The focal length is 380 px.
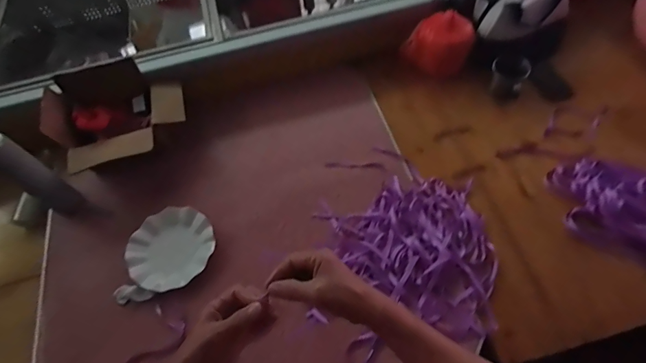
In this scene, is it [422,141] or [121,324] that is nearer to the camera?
[121,324]

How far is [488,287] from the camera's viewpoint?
747mm

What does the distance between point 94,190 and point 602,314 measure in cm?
106.3

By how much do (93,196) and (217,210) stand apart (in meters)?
0.288

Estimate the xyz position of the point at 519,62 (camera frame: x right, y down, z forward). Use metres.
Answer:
(0.475, -0.286, 0.923)

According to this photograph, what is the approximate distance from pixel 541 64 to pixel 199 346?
104.7 centimetres

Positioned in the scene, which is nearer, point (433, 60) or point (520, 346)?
point (520, 346)

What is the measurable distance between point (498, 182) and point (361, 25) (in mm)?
528

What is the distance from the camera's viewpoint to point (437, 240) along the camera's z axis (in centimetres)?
78.1

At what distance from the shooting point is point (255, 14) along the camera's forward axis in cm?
194.9

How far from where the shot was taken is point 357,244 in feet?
2.641

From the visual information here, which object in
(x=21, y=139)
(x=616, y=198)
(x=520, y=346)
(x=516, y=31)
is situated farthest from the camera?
(x=21, y=139)

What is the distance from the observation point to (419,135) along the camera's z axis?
0.947 m

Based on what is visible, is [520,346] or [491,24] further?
[491,24]

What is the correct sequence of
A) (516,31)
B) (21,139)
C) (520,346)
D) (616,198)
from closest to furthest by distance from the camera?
(520,346) < (616,198) < (516,31) < (21,139)

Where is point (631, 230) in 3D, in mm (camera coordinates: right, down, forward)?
(611, 97, 757)

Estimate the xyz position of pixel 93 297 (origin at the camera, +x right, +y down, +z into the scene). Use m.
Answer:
(-0.468, 0.236, 0.781)

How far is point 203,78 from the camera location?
3.187 feet

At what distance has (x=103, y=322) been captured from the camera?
77.2 cm

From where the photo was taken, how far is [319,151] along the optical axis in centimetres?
93.4

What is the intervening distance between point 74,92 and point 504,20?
3.435ft

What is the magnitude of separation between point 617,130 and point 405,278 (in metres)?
1.004

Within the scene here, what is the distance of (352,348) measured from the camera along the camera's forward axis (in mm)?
704
